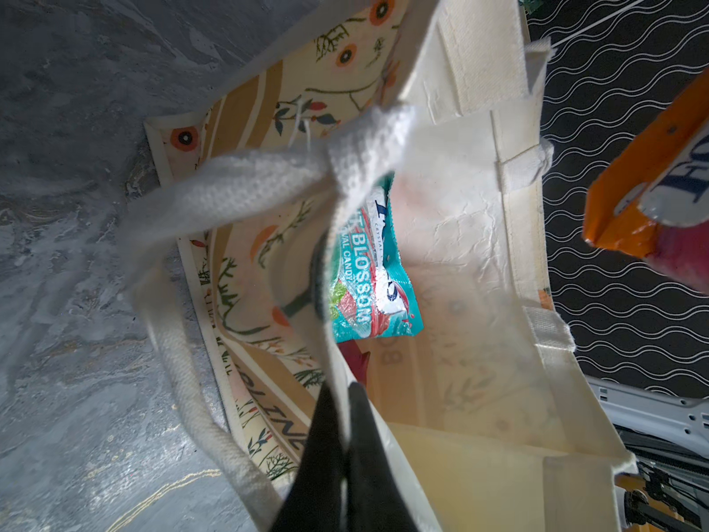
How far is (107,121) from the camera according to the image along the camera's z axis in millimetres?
261

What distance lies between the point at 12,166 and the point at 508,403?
1.389ft

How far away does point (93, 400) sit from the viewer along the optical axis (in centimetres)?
23.4

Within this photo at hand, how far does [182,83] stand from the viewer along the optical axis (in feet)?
1.011

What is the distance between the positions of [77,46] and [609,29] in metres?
0.873

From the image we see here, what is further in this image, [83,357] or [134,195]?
[134,195]

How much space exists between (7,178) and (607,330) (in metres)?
0.953

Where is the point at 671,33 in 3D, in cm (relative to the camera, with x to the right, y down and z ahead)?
(58.1, -39.8, 53.0)

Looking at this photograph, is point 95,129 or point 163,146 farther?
point 163,146

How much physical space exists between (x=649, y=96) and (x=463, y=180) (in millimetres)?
591

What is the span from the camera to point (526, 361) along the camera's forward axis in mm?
269

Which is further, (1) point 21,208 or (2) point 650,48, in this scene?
(2) point 650,48

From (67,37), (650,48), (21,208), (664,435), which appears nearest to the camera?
(21,208)

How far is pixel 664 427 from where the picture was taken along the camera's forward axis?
0.407 m

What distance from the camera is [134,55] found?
0.282 meters

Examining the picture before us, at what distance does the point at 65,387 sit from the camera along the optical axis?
22.5cm

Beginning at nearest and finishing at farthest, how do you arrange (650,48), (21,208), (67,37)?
(21,208) → (67,37) → (650,48)

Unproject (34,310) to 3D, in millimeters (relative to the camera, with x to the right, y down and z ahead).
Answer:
(-238, 31, 218)

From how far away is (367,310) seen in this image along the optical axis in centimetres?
20.6

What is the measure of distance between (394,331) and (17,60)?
36.6cm

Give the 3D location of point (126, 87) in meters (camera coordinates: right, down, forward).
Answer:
(-0.221, -0.162, 0.274)

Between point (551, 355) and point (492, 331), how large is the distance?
1.94 inches

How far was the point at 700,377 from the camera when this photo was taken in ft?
1.887
